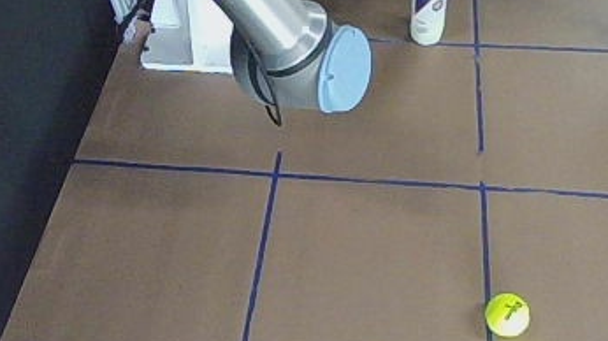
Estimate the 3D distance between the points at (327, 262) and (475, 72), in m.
0.563
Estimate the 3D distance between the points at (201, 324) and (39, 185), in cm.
52.6
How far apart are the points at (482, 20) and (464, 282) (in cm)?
69.0
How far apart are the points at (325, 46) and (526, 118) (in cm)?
62.9
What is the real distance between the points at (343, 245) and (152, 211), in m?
0.364
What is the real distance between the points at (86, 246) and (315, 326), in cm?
44.0
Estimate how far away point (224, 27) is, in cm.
138.1
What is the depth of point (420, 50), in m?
1.454
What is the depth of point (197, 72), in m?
1.404
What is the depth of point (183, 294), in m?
1.104
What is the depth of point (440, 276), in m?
1.124
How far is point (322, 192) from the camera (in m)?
1.226
